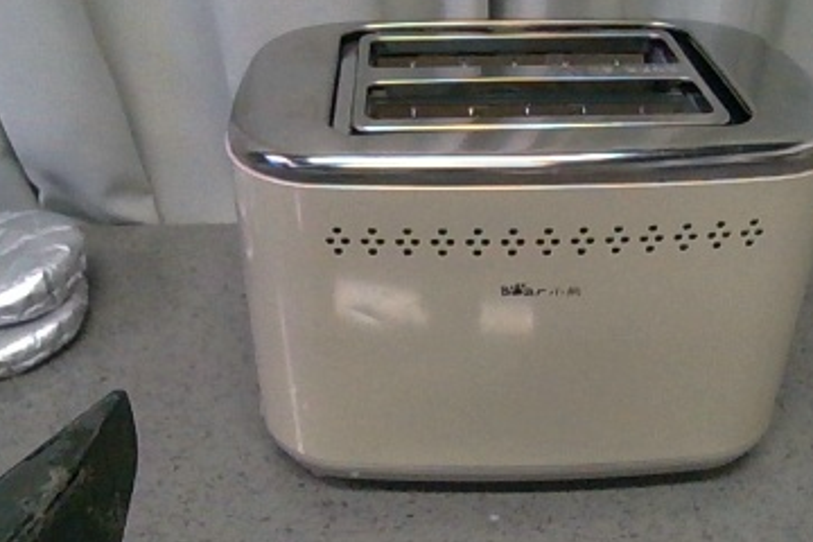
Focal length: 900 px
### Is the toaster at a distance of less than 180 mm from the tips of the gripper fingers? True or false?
false

